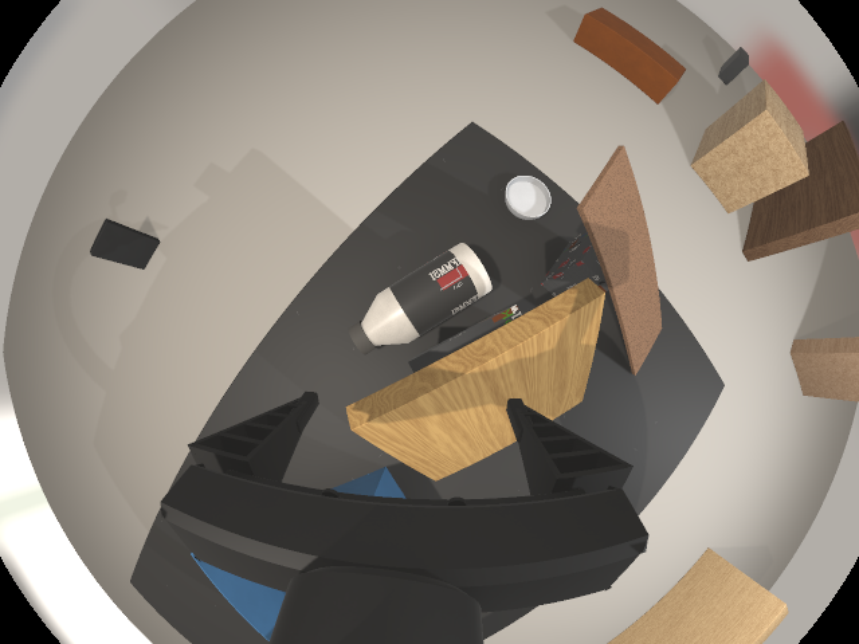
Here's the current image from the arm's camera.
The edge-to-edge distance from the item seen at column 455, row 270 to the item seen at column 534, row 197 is 0.076 m.
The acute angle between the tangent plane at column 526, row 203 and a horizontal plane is 0°.
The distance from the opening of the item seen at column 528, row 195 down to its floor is 0.010 m.
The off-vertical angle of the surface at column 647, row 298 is 51°.
